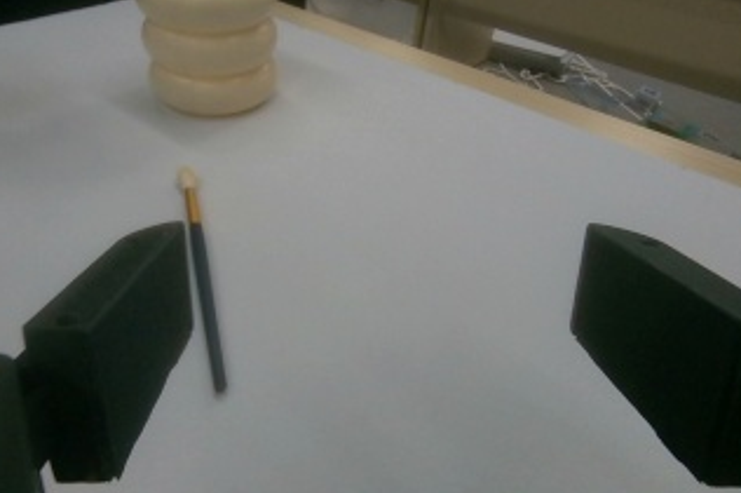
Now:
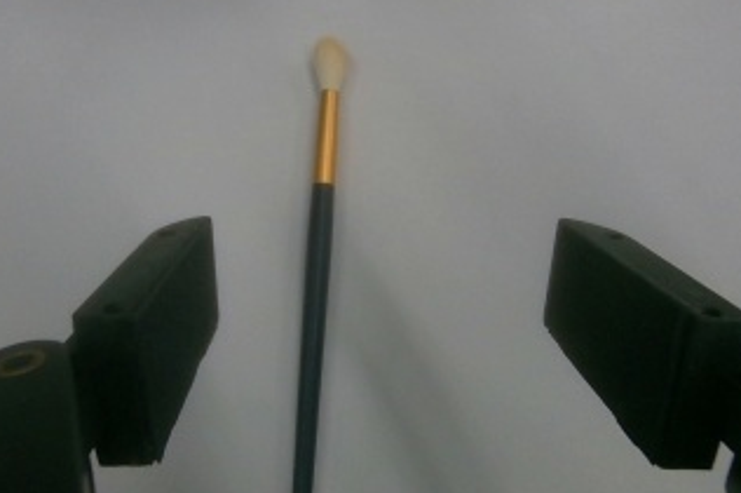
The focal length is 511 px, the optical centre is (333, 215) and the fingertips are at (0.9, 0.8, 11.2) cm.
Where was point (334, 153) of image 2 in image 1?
[198, 211]
